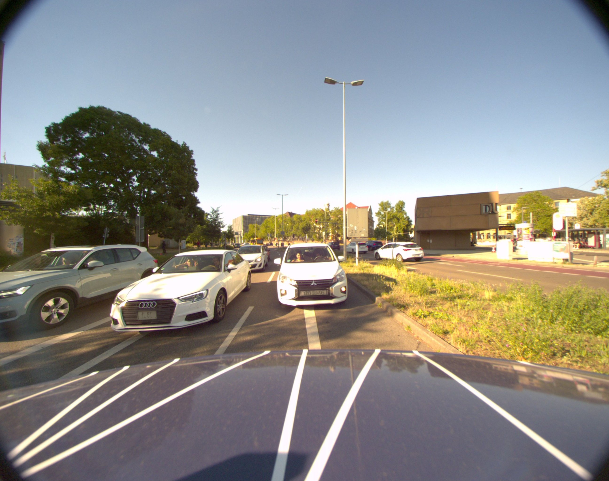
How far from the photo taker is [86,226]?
429 inches

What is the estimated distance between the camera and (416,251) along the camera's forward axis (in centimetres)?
1449

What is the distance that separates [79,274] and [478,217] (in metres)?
35.9

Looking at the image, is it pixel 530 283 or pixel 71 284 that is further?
pixel 530 283

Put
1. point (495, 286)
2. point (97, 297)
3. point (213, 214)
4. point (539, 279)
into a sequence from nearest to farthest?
point (97, 297), point (495, 286), point (539, 279), point (213, 214)

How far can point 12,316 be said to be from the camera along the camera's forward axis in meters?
3.66

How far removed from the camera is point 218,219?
107ft

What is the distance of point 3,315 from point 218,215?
3030 centimetres

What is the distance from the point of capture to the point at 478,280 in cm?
871

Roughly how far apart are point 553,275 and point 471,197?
22.8 metres

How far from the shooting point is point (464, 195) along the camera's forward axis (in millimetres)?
28227

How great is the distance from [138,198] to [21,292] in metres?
26.4

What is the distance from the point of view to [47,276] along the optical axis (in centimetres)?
454

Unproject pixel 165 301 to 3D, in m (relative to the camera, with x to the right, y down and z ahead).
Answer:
(-2.33, 0.97, 3.55)

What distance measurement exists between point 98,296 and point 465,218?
115 feet

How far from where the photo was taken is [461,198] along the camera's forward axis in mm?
28406

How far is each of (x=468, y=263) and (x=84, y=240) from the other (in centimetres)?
4459

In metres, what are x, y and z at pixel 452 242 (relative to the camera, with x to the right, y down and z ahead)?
(21.90, -0.06, 31.83)

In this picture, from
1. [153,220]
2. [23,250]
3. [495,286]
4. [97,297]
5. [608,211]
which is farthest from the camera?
[608,211]

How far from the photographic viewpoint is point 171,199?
2832 cm

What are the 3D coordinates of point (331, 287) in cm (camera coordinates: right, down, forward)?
(55, 97, 465)

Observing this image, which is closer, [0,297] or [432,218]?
[0,297]

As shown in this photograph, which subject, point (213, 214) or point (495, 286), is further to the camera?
point (213, 214)
